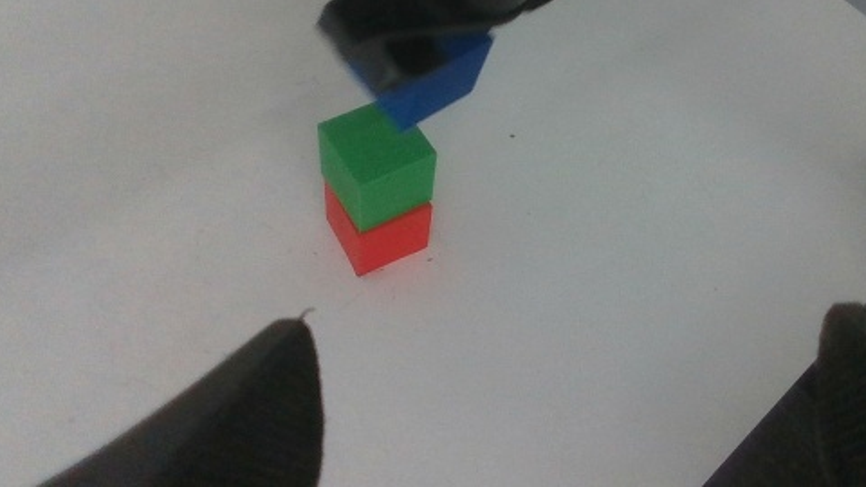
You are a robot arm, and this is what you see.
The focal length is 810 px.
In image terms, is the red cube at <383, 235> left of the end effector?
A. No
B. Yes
B
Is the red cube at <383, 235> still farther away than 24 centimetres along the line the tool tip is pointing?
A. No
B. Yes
B
